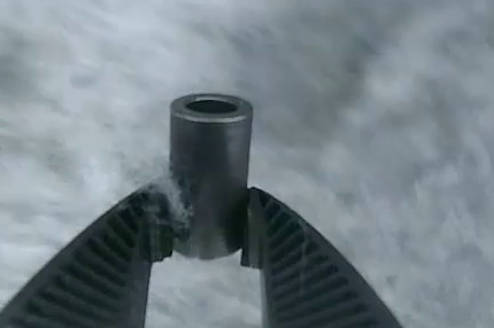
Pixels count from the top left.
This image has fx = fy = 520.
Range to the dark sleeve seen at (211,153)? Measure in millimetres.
approx. 110mm
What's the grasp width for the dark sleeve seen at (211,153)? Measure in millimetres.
approx. 17mm
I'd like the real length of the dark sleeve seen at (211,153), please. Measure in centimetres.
approx. 3.8cm
